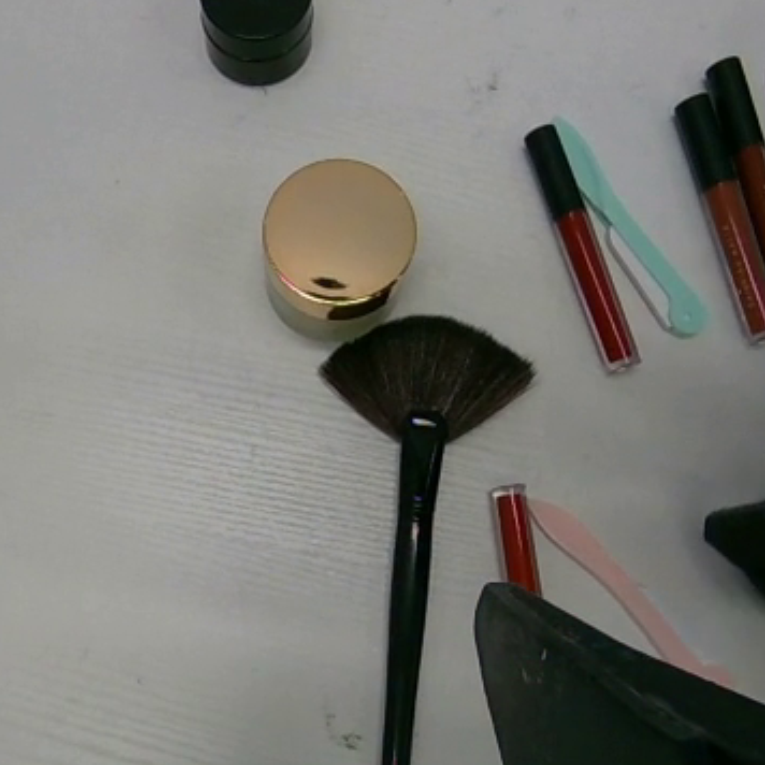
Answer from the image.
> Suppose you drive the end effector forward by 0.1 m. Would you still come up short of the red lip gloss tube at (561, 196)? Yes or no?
yes
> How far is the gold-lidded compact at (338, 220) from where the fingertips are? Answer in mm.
191 mm in a straight line.
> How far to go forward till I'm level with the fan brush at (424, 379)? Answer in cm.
16.2 cm in the pointing direction.
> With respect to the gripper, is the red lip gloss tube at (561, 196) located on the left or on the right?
Right, no doubt.
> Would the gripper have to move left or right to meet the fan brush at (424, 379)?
Going by the photo, right.
